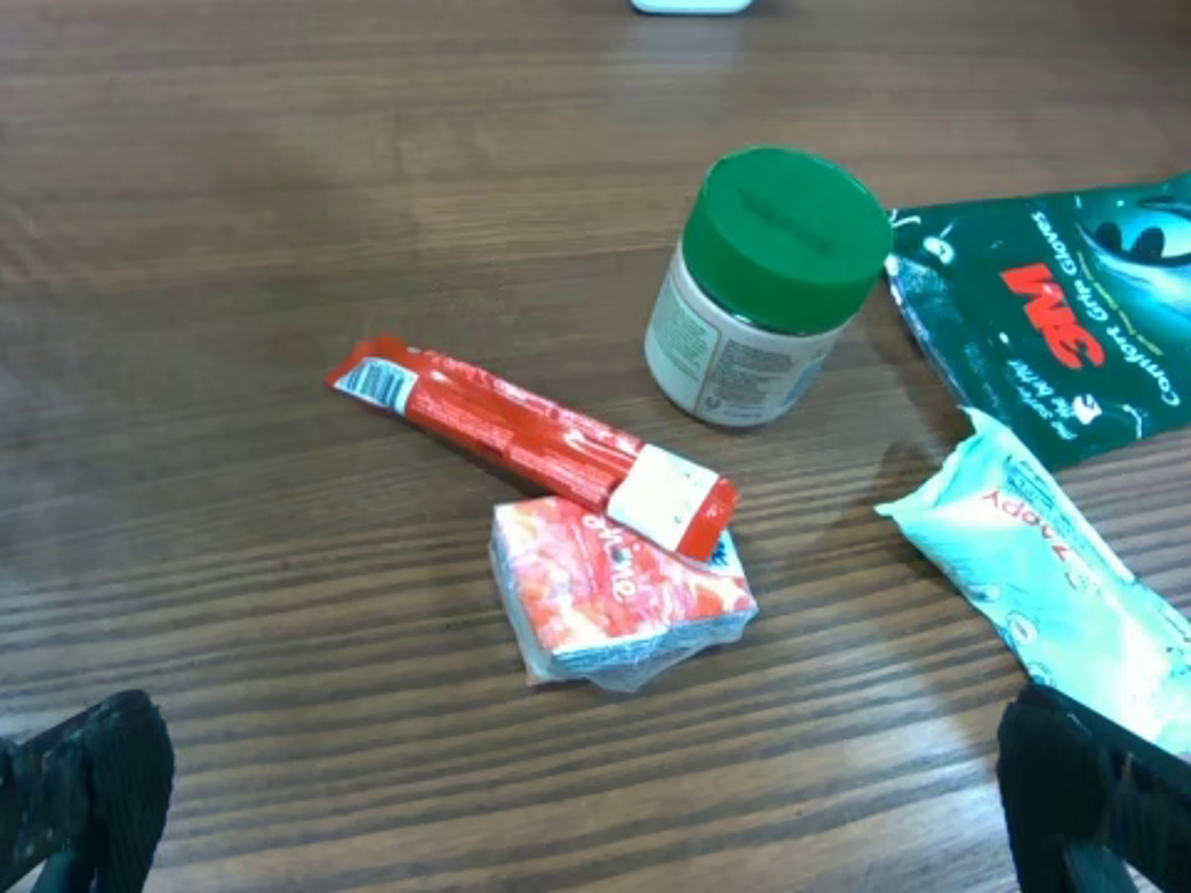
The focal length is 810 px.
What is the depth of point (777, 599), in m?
0.280
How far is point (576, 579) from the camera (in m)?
0.240
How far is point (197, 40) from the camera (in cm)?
38.8
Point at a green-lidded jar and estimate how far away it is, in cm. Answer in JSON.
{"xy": [780, 251], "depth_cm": 25.2}
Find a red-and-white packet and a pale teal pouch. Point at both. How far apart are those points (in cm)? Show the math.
Red-and-white packet: at (621, 475), depth ≈ 25.2 cm
Pale teal pouch: at (1090, 628), depth ≈ 27.0 cm
Difference across the image ≈ 16.8 cm
Depth difference = 27.0 − 25.2 = 1.8 cm
Distance = √(difference across the image² + depth difference²) = √(16.8² + 1.8²) = 16.9 cm
